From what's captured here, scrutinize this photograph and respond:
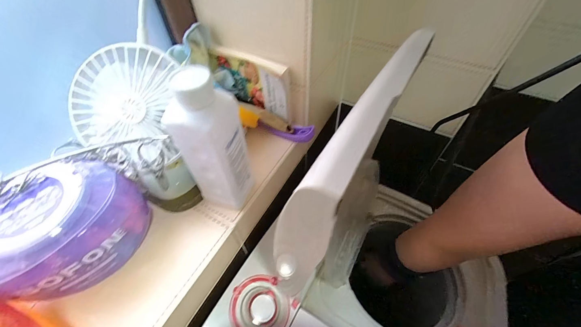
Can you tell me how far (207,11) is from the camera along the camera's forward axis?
0.399 meters

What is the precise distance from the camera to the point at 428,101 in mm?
475

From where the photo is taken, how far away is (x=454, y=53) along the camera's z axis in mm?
415

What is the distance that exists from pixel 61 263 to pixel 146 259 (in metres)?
0.104

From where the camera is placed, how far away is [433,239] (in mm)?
362

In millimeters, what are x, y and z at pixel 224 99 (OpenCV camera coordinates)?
(-70, -68, 268)

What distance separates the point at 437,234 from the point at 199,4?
1.634 ft

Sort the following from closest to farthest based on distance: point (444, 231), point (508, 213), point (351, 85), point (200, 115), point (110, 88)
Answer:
point (200, 115) → point (508, 213) → point (110, 88) → point (444, 231) → point (351, 85)

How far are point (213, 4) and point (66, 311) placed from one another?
1.462 ft

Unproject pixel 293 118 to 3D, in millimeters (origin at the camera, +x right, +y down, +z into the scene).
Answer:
(6, -83, 464)

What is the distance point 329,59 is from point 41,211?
1.522ft

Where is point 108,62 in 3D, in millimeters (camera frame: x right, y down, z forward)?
(-218, -121, 302)

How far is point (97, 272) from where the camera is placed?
0.949ft

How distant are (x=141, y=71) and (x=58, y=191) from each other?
159mm

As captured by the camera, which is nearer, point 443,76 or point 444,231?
point 444,231

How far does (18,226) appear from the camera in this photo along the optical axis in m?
0.237

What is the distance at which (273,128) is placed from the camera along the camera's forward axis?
446 mm

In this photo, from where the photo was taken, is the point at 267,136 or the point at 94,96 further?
the point at 267,136

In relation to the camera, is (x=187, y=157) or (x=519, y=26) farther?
(x=519, y=26)

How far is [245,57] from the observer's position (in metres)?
0.408

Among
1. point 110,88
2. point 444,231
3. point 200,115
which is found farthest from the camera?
point 444,231

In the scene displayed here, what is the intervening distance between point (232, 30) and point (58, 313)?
43.9 cm

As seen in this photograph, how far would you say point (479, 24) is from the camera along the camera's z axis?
0.371 m
